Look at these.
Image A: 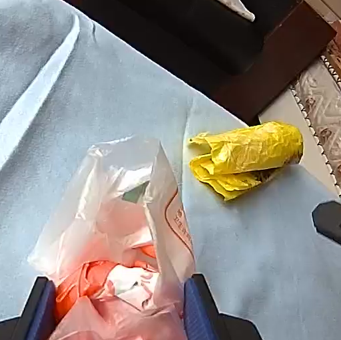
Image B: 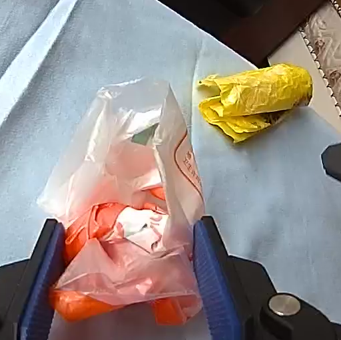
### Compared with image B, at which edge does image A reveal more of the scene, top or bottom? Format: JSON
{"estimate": "top"}

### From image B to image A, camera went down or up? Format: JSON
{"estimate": "up"}

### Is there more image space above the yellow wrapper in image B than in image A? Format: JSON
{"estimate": "no"}

